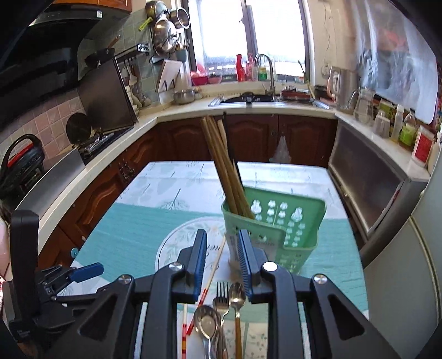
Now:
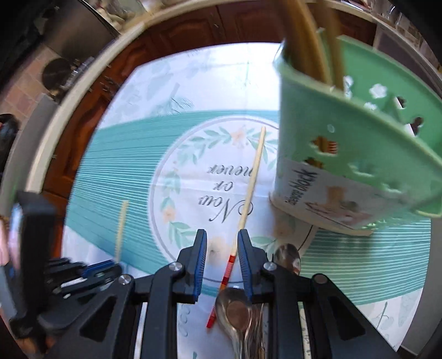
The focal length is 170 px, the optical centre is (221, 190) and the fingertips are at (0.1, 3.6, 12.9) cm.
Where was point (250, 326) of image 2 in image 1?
[216, 333]
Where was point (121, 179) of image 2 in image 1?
[134, 242]
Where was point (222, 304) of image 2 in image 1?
[198, 317]
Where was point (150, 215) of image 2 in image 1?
[155, 266]
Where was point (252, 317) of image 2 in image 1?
[217, 327]
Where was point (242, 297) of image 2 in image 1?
[211, 312]
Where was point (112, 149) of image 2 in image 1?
[128, 221]
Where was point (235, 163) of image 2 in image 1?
[211, 243]
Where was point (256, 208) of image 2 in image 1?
[220, 266]
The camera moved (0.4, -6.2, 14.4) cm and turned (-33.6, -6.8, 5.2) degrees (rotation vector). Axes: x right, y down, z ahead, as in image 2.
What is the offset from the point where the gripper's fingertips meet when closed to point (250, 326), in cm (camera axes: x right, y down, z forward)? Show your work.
In image 1: (216, 333)
Lens distortion: too large to triangulate
Depth ≈ 12.8 cm
Right of the camera ≈ 3.0 cm
Down from the camera ≈ 13.8 cm
Offset = (right, down, depth) − fingertips = (3.0, 13.8, 12.8) − (0.1, 3.6, 12.9) = (2.9, 10.2, -0.1) cm
Is that point where the fingertips would close? no
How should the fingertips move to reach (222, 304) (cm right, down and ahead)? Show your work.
In image 1: (198, 317)
Lens distortion: too large to triangulate
Depth ≈ 14.0 cm
Right of the camera ≈ 0.0 cm
Down from the camera ≈ 11.3 cm
Offset = (right, down, depth) − fingertips = (0.0, 11.3, 14.0) − (0.1, 3.6, 12.9) = (-0.1, 7.7, 1.1) cm
Is that point where the fingertips would close? no
